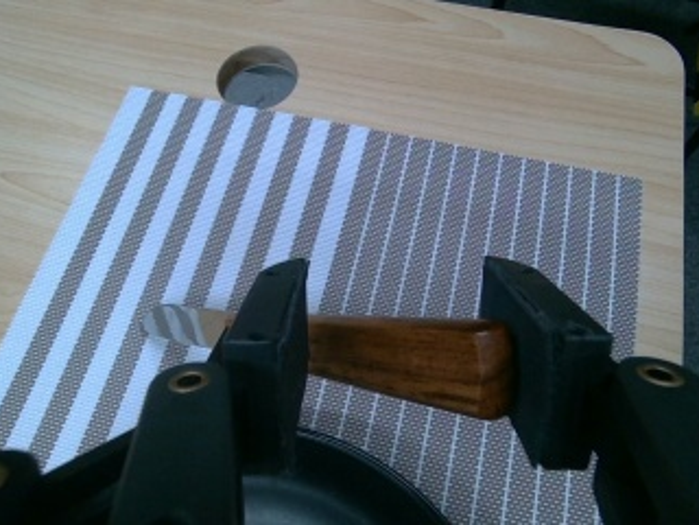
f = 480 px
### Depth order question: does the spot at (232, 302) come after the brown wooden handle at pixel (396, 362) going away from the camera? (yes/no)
Yes.

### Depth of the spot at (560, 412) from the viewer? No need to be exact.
Roughly 3 inches.

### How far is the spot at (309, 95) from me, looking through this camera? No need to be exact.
Roughly 11 inches.

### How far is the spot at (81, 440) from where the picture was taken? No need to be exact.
Roughly 9 inches.

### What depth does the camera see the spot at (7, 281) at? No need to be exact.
Roughly 10 inches.

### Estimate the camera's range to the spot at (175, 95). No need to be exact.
Roughly 11 inches.

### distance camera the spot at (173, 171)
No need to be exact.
Roughly 11 inches.

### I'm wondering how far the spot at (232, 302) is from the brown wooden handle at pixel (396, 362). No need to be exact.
Roughly 6 inches.

